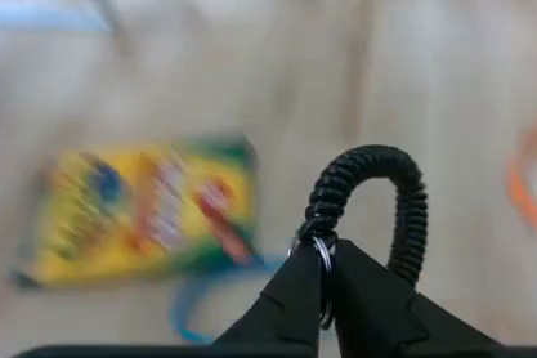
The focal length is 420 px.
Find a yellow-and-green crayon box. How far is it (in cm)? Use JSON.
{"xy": [146, 213], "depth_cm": 19.8}
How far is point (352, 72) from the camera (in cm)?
26.4
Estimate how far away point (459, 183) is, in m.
0.21
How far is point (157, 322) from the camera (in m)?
0.18
